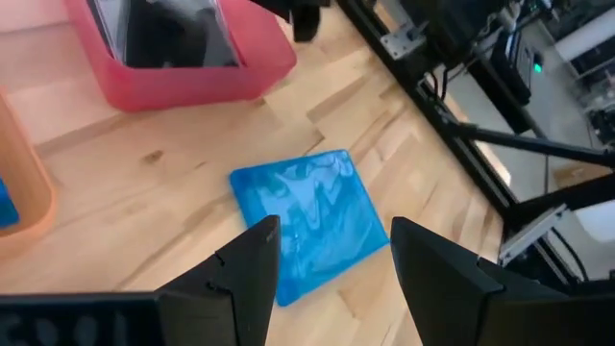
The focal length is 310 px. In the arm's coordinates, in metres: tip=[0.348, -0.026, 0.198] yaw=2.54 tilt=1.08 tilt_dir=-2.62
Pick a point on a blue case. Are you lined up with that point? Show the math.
Blue case: at (10, 216)
Spot straight below the gripper: (157, 310)
Gap right in the picture ~ -0.112 m
Gap up in the picture ~ 0.047 m
Picture right, in the arm's axes = (cos(yaw), sin(yaw)) = (cos(2.54), sin(2.54)) = (-0.824, 0.566)
Picture up, in the arm's axes = (-sin(yaw), cos(yaw)) = (-0.566, -0.824)
Move = gap right * picture right + gap up * picture up = -0.112 * (-0.824, 0.566) + 0.047 * (-0.566, -0.824) = (0.066, -0.102) m
Target = tip + move = (0.348, -0.026) + (0.066, -0.102) = (0.414, -0.128) m
Length of the move = sqrt(0.066**2 + (-0.102)**2) = 0.121 m
Lined up (within 0.02 m)? 0.121 >= 0.02, so no
